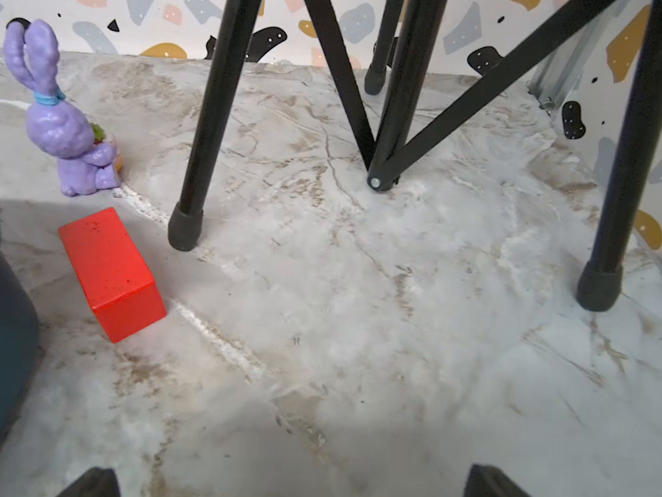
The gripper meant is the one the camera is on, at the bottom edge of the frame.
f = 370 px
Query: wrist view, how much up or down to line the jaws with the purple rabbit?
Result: 6.4 cm up
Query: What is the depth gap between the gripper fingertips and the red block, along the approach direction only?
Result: 8.5 cm
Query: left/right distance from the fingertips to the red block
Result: 8.1 cm left
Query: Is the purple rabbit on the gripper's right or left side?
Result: left
